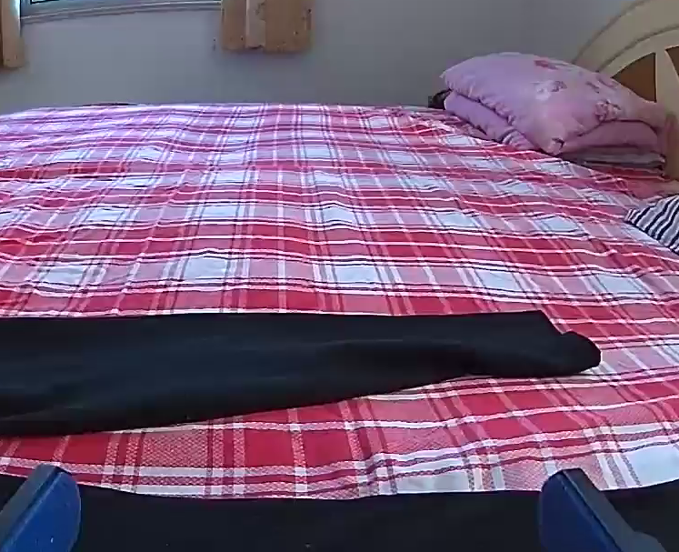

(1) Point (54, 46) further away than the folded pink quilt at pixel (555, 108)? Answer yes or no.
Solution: Yes
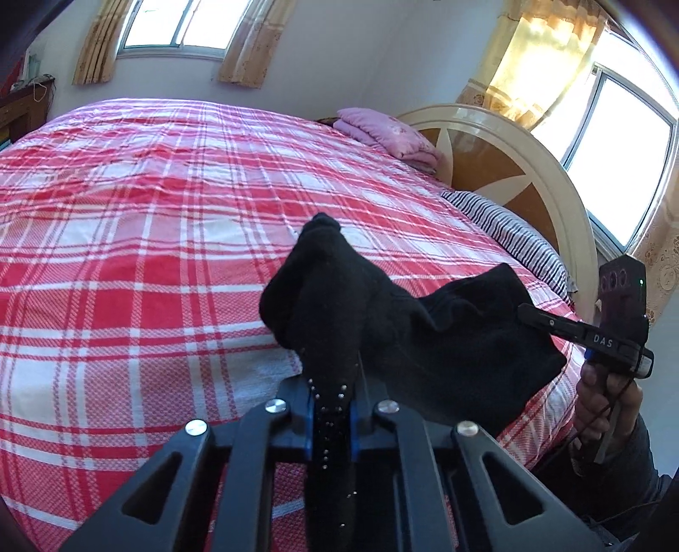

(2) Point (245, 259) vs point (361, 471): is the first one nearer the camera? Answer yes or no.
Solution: No
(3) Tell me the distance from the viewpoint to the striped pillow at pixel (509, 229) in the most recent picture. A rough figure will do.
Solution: 29 inches
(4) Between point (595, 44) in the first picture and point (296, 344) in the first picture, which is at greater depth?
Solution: Point (595, 44) in the first picture
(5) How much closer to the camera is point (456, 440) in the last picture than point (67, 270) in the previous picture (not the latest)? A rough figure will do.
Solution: 20 inches
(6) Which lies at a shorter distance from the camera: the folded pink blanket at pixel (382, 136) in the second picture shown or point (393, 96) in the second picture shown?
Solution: The folded pink blanket at pixel (382, 136) in the second picture shown
